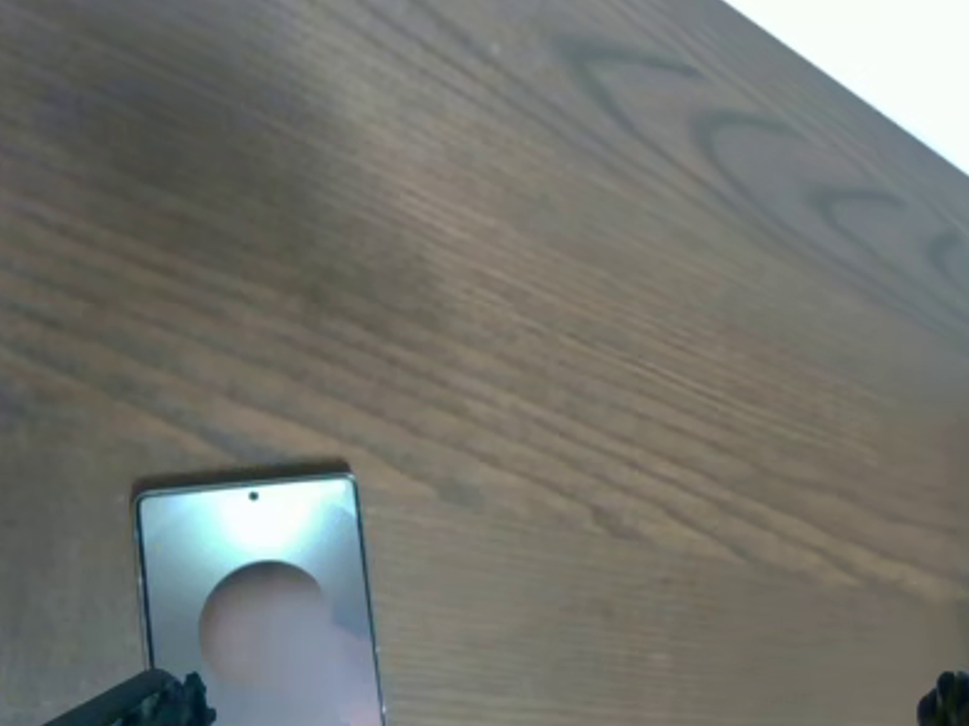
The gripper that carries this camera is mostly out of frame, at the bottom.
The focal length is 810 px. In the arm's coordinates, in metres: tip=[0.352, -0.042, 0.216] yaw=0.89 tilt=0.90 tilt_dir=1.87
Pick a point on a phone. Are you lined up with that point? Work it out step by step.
Phone: at (252, 545)
Going straight down, the gripper lands at: (181, 664)
Error right in the picture ~ 0.018 m
Error up in the picture ~ 0.041 m
Picture right, in the arm's axes = (cos(yaw), sin(yaw)) = (cos(0.89), sin(0.89)) = (0.629, 0.777)
Picture up, in the arm's axes = (-sin(yaw), cos(yaw)) = (-0.777, 0.629)
Move = error right * picture right + error up * picture up = 0.018 * (0.629, 0.777) + 0.041 * (-0.777, 0.629) = (-0.021, 0.040) m
New position = tip + move = (0.352, -0.042) + (-0.021, 0.040) = (0.331, -0.002) m
Length of the move = sqrt((-0.021)**2 + 0.040**2) = 0.045 m
Lined up (within 0.02 m)? 0.045 >= 0.02, so no
